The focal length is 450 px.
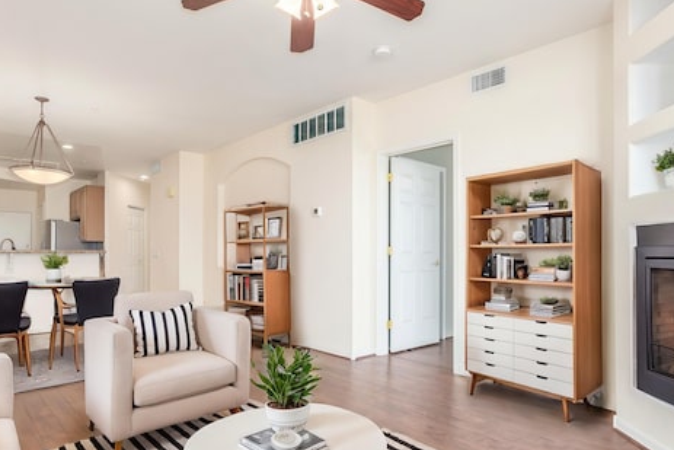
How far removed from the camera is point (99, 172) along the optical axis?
28.1ft

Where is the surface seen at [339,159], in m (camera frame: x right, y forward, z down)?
(0.02, 4.77, -0.69)

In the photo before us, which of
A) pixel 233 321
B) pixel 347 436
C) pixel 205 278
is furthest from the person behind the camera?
pixel 205 278

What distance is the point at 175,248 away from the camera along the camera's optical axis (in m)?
6.84

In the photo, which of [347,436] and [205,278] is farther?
[205,278]

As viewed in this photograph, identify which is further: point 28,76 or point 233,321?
point 28,76

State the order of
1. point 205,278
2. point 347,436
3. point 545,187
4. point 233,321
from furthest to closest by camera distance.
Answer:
point 205,278 → point 545,187 → point 233,321 → point 347,436

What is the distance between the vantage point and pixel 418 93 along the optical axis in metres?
4.42

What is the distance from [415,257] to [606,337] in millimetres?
2135

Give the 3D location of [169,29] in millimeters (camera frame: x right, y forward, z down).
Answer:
(-1185, 3163, -1372)

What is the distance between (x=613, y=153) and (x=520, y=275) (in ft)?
3.44

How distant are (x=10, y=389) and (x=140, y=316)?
0.87m

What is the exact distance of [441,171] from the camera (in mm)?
5442

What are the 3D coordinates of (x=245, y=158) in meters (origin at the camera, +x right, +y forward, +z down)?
(-1.28, 6.20, -0.92)

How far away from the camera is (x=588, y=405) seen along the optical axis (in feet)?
10.5

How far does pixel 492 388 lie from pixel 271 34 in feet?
10.5

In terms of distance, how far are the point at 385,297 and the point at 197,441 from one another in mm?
3156

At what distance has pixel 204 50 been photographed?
3.51 meters

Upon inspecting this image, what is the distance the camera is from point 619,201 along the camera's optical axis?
9.29 feet

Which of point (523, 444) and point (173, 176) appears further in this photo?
point (173, 176)

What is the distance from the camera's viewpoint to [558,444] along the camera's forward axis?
2.59m

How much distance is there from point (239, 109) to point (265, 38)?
1.76 metres

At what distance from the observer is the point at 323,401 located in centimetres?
330
